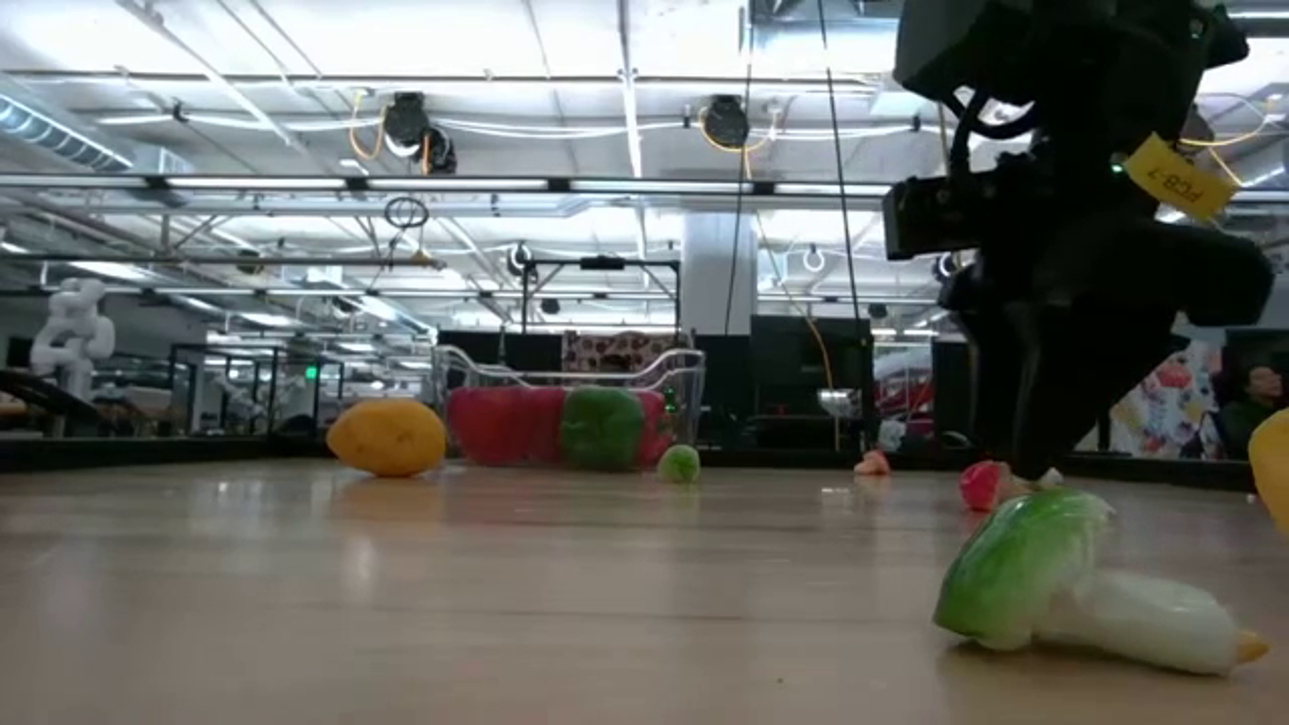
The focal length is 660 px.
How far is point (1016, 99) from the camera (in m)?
0.284
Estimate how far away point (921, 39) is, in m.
0.272
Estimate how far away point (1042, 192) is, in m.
0.278
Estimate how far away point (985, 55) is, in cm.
26.1
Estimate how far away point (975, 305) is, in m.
0.349
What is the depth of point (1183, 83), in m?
0.270
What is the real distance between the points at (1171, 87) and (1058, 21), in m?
0.062
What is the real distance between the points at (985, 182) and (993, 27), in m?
0.058
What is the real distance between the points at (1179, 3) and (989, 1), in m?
0.095
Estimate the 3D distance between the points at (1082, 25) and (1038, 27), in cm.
1.8
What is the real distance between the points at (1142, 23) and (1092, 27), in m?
0.033
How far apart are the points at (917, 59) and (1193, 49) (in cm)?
11.2
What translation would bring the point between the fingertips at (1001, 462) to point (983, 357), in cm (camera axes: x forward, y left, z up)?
3.1, -0.7, 5.0
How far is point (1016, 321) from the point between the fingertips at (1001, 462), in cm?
7.7
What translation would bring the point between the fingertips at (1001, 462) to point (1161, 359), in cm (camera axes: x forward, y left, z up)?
-6.1, -2.7, 4.8
